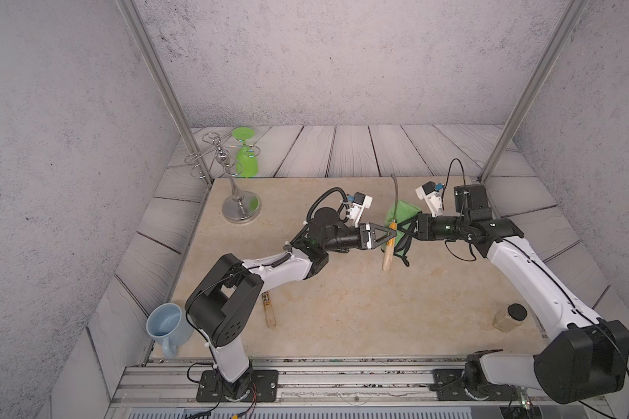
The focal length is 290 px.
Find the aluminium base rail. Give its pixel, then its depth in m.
(387, 381), 0.759 m
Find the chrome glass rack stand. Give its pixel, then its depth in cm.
(243, 207), 113.5 cm
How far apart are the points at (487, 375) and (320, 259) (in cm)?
43.8
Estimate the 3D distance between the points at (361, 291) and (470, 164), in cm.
73.1
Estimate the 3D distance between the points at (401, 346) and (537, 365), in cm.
40.8
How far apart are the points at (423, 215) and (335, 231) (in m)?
0.215
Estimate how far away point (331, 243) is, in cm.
71.8
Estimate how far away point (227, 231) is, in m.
1.078
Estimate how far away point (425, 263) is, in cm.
98.3
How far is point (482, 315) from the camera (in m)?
0.867
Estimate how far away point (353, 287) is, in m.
0.929
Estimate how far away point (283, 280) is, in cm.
59.1
